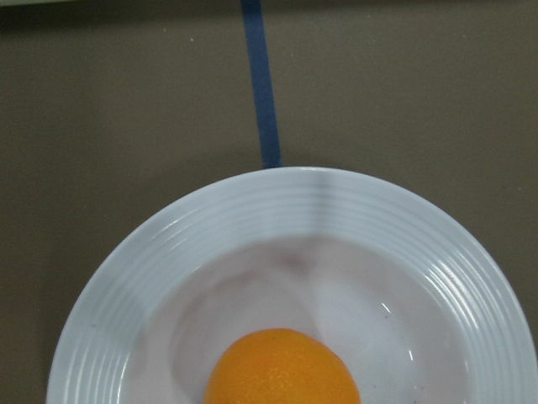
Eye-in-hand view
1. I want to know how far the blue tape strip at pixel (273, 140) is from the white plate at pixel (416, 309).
10.8 centimetres
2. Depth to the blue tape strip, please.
20.2 centimetres
